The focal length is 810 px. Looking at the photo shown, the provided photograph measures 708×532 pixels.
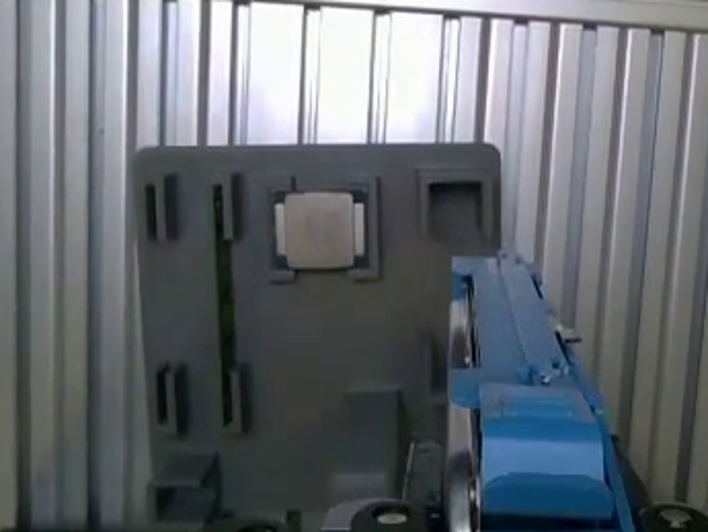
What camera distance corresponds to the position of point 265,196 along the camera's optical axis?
46.2 centimetres

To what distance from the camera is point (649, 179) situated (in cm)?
46.3

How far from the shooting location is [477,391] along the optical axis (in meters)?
0.144

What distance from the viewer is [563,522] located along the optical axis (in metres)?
0.120

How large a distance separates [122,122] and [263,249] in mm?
108

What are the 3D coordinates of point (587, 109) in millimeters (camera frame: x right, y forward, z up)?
(137, 459, 91)

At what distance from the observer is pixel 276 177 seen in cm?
46.1

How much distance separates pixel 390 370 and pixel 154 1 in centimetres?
24.8

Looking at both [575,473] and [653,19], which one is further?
[653,19]

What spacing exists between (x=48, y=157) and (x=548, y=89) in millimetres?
288

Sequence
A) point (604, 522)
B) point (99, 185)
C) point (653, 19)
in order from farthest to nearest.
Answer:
point (99, 185) → point (653, 19) → point (604, 522)

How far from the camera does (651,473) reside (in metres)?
0.490

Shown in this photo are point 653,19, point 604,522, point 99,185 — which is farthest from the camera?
point 99,185

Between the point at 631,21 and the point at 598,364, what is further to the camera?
the point at 598,364

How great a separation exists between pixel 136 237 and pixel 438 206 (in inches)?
6.73

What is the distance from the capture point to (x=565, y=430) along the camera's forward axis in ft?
0.408

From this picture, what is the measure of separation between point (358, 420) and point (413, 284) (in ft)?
0.292

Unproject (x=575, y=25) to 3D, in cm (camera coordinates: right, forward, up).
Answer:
(12.7, 44.8, 13.8)

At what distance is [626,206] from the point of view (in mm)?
463

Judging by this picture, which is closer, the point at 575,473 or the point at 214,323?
the point at 575,473

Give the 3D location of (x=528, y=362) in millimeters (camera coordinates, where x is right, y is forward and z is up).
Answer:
(36, 164, -20)

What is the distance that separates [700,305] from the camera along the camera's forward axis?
47.5 centimetres

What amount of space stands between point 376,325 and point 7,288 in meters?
0.213
